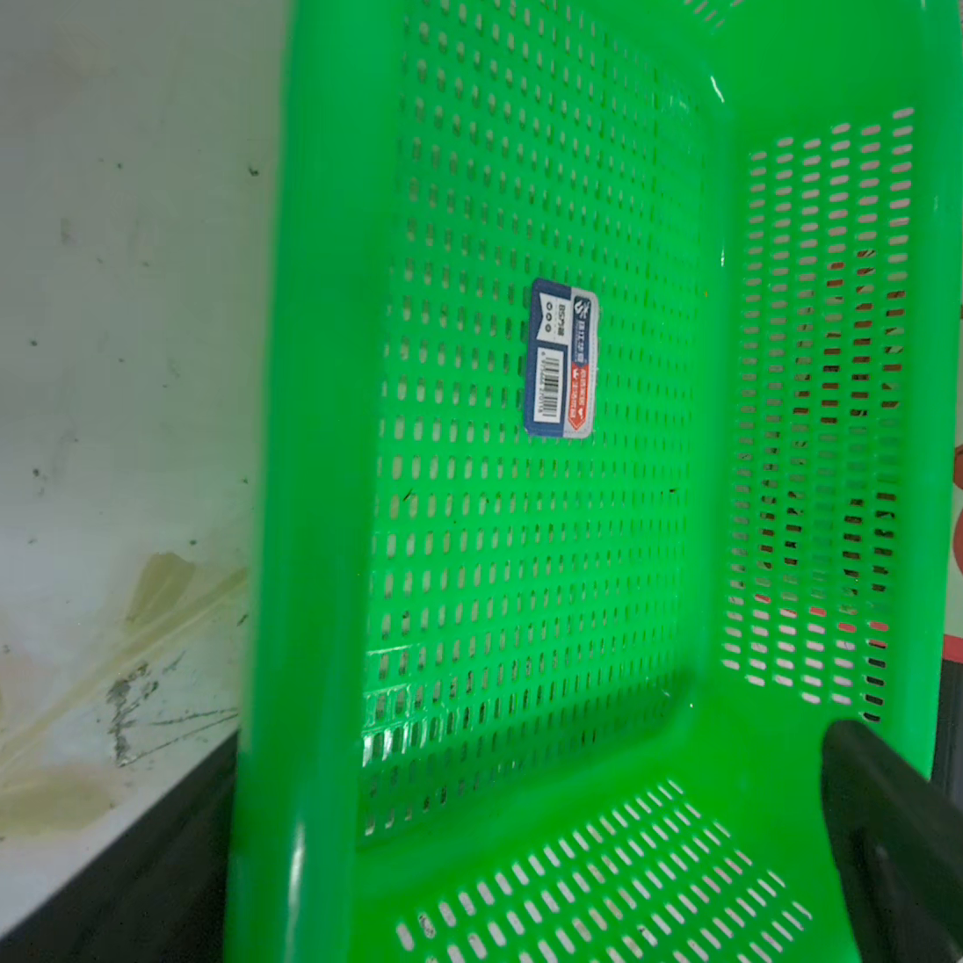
For alignment with the basket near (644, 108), the direction of travel is right.
In the pointing direction, the distance still to close between the jaws and the basket is 21cm.
The TCP, moving up or down in the tool frame to center on the basket, needs to go 9cm up.
